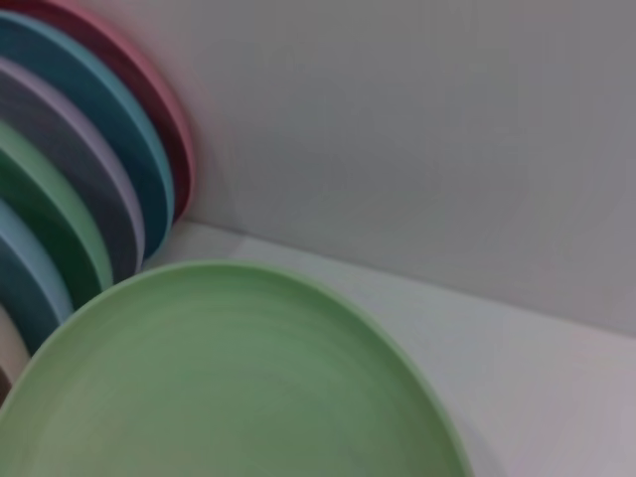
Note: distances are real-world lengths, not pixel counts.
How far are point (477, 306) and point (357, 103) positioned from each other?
186 mm

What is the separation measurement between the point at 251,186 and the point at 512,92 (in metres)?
0.207

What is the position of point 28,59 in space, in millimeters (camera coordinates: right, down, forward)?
(-182, -111, 372)

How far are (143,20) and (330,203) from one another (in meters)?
0.171

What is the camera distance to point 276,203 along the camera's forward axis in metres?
0.460

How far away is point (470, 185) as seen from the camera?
1.242 ft

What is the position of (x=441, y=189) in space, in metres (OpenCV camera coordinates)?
(0.076, -0.033, 0.389)

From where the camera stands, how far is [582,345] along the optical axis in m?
0.428

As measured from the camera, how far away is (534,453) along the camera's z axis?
377 mm

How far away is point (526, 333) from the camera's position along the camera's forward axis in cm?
43.8

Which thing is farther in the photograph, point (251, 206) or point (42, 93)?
point (251, 206)

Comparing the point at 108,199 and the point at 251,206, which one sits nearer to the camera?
the point at 108,199

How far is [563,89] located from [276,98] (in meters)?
0.170

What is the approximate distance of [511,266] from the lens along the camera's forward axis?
16.36 inches

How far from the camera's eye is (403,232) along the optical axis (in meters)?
0.432

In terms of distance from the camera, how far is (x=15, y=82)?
34.7 centimetres

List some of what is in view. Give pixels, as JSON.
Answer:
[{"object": "plate", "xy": [220, 382]}]
